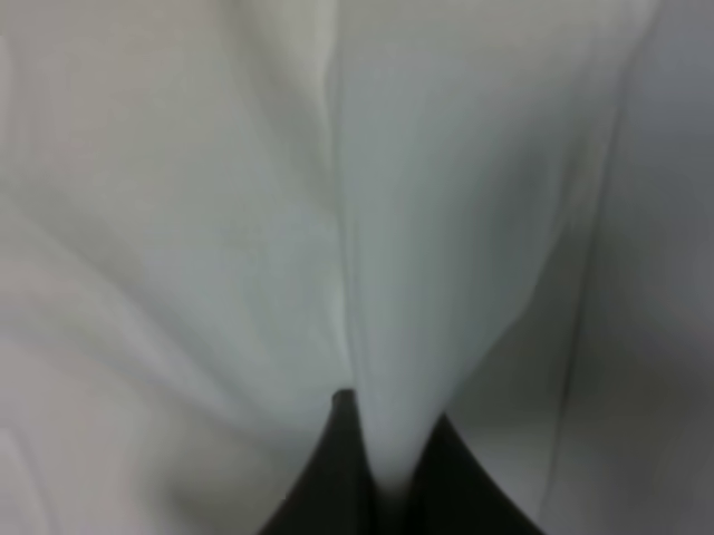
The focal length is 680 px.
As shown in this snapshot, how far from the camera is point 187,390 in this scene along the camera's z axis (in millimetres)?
218

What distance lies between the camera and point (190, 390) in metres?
0.218

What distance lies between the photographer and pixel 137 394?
0.712ft
